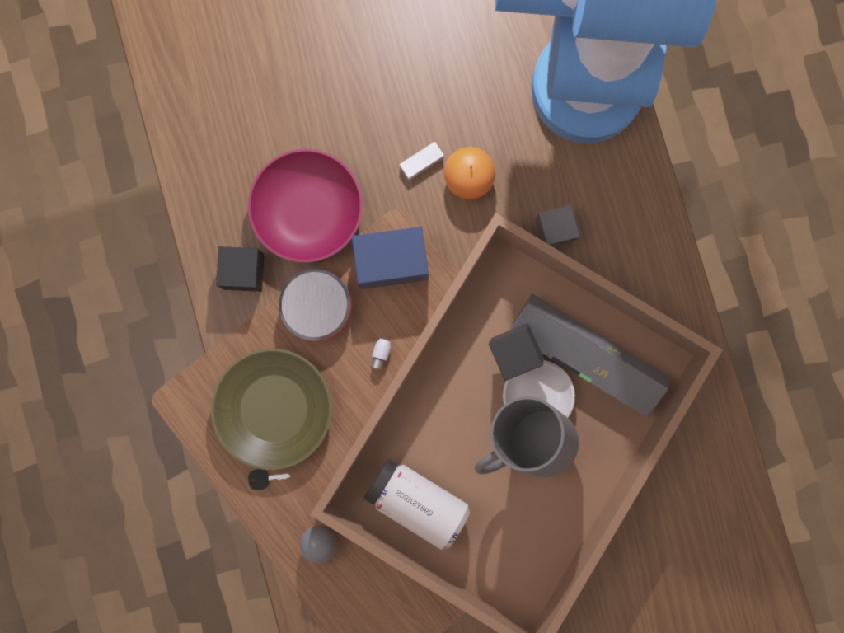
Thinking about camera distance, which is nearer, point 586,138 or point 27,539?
point 586,138

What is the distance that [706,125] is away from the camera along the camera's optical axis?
2.159m

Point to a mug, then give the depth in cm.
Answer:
[531,439], 113.6 cm

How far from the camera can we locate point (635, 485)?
1.091m

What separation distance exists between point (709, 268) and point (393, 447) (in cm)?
120.1

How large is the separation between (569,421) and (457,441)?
0.143 m

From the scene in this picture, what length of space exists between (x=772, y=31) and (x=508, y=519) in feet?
4.935

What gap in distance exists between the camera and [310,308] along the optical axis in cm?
114.7

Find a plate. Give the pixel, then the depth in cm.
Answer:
[271, 409], 116.9 cm

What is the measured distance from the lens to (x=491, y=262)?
118.4 cm

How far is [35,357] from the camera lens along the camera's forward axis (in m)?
2.118

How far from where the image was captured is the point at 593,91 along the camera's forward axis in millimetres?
1060

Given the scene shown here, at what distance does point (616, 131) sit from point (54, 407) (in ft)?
4.768

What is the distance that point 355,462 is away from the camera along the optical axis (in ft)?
3.821

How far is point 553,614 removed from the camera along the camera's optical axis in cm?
109.3

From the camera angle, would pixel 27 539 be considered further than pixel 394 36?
Yes

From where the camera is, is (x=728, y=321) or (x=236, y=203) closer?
(x=236, y=203)

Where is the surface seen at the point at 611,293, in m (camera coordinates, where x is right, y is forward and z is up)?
(0.217, 1.113, 0.026)

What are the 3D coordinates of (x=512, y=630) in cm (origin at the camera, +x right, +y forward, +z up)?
(10.0, 107.8, -34.7)
